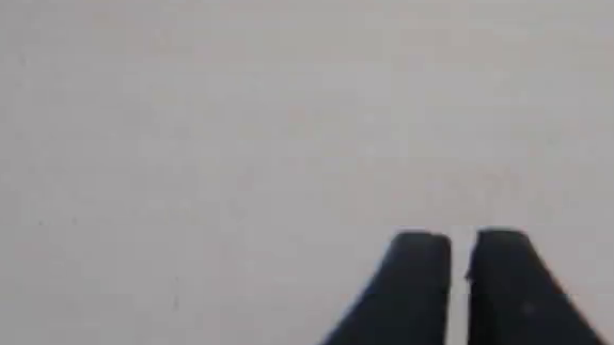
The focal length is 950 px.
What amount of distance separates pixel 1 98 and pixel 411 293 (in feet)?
1.47

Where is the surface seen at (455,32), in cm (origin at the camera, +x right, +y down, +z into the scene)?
(8.5, -8.1, 54.3)

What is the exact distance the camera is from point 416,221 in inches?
16.22

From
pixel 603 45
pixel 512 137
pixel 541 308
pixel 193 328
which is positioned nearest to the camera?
pixel 541 308

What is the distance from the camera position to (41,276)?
0.40m

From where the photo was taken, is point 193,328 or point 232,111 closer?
point 193,328

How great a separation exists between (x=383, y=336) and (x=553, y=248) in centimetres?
31.8

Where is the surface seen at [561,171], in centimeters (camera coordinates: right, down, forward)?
(11.6, 0.0, 43.1)

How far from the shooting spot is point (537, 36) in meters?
0.53

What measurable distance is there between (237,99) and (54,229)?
117 mm

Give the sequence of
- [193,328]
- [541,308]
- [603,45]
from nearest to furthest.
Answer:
[541,308]
[193,328]
[603,45]

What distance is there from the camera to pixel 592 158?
0.44 m

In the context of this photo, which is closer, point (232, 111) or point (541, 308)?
point (541, 308)

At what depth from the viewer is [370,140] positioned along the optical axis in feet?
1.51

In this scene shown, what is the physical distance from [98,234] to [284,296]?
9.0cm

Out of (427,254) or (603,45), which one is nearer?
(427,254)

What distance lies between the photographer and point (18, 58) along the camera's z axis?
54.4cm

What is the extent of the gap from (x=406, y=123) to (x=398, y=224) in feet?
0.25

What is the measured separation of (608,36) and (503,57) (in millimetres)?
67

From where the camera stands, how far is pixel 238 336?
368 millimetres

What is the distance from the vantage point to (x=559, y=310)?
0.306 feet

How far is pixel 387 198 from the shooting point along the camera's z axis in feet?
1.40

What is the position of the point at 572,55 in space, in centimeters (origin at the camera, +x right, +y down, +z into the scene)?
(14.7, -6.5, 51.3)
